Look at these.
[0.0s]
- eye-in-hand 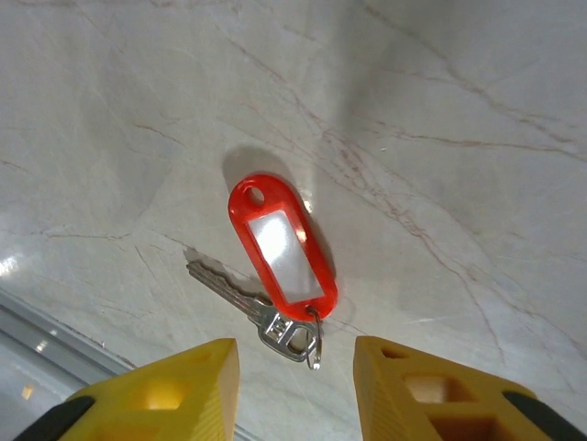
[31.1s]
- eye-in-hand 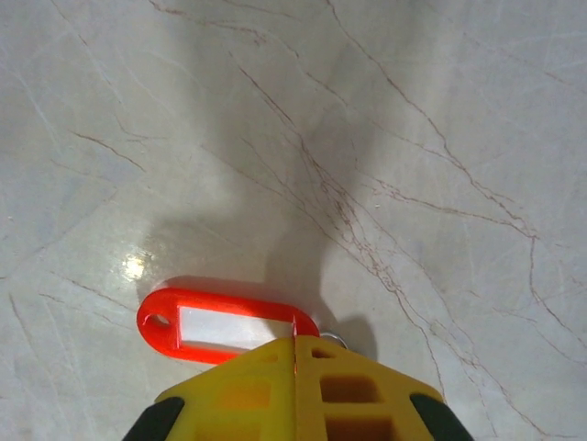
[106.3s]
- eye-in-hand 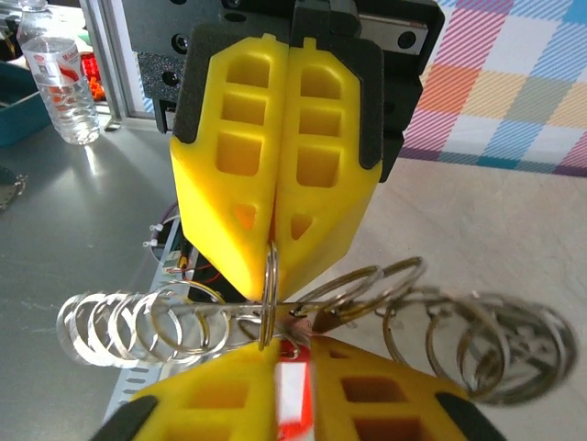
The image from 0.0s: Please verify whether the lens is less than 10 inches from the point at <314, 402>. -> yes
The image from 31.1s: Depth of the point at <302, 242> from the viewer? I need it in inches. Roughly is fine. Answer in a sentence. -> The point at <302, 242> appears at a camera distance of 4 inches.
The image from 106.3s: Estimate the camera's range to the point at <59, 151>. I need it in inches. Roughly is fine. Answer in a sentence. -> Measured from the camera, the point at <59, 151> is 24 inches away.
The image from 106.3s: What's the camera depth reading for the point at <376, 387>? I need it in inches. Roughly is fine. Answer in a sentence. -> Relative to the camera, the point at <376, 387> sits at a depth of 3 inches.
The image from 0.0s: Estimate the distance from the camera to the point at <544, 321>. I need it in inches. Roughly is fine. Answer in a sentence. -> From where the picture was taken, the point at <544, 321> is about 3 inches away.
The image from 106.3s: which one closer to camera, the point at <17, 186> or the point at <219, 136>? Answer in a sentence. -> Depth-wise, of the point at <17, 186> and the point at <219, 136>, the nearer is the point at <219, 136>.
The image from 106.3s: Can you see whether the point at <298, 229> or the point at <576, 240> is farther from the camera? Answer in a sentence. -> Between the point at <298, 229> and the point at <576, 240>, the more distant from the lens is the point at <576, 240>.
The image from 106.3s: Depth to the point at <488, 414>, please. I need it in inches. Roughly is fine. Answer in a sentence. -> The range from the camera to the point at <488, 414> is 15 inches.
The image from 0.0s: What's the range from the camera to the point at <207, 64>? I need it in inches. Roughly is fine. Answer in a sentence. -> The point at <207, 64> lies at roughly 4 inches from the camera.
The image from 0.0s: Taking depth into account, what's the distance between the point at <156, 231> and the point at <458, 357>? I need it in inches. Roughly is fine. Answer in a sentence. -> The point at <156, 231> and the point at <458, 357> are 4 inches apart.
